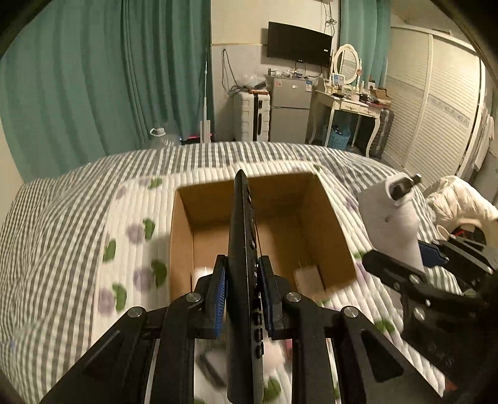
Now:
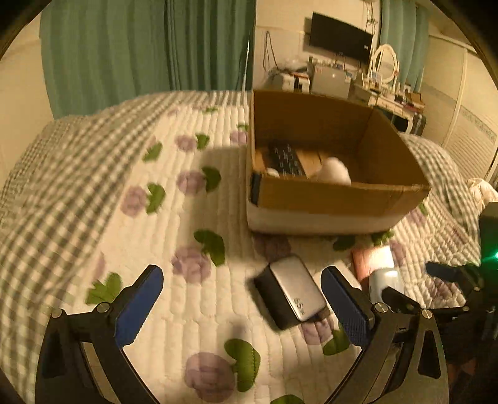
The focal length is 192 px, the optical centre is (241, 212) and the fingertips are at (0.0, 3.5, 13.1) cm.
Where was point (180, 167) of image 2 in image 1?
[134, 263]
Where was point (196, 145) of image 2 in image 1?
[144, 234]
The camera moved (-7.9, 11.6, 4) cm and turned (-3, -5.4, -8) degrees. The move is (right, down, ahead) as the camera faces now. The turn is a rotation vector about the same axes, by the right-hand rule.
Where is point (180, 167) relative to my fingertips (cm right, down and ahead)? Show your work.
Match in image 1: (134, 263)
Lens distortion: too large to triangulate
Estimated depth ≈ 27.0 cm
Right of the camera ≈ -9.0 cm
Down from the camera ≈ -6.7 cm
From the fingertips = (right, down, depth) - fingertips = (-9.0, -6.7, 27.0) - (0.0, 3.5, 13.1) = (-9.0, -10.2, 13.9) cm
Between the fingers? no
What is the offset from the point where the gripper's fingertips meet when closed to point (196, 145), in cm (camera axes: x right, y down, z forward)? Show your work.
Match in image 1: (144, 234)
Lens distortion: too large to triangulate
Estimated depth ≈ 30.7 cm
Right of the camera ≈ -7.7 cm
Down from the camera ≈ -11.5 cm
From the fingertips = (right, down, depth) - fingertips = (-7.7, -11.5, 30.7) - (0.0, 3.5, 13.1) = (-7.7, -15.0, 17.6) cm
Between the fingers? no
